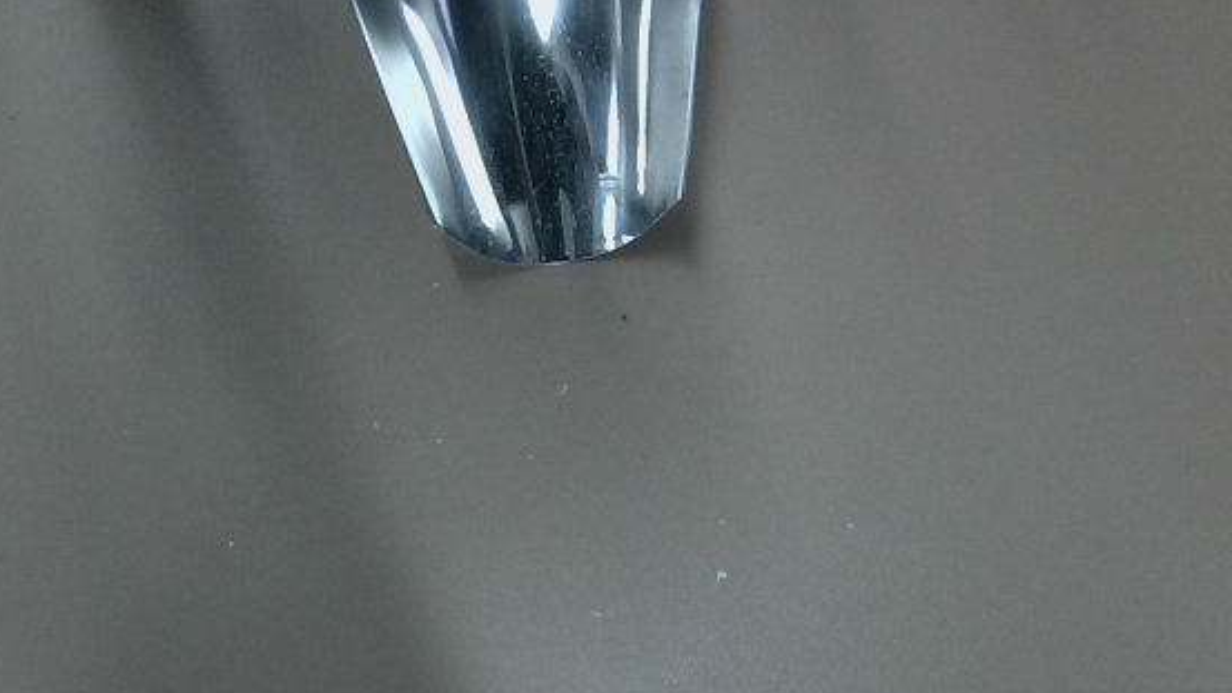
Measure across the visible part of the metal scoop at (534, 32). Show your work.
Physical size ~ 8.7 cm
Edge pixels: (366, 32), (696, 32)
Size in pixels = 696 - 366 = 330 px
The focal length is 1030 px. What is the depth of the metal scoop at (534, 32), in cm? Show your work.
Distance from the camera = focal length * physical size / size in pixels = 1030 * 8.7 / 330 = 27.2 cm
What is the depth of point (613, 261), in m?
0.300
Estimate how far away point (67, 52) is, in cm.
29.9
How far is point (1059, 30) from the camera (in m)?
0.300
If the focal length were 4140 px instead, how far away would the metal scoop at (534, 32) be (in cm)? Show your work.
Distance from the camera = focal length * physical size / size in pixels = 4140 * 8.7 / 330 = 109.1 cm
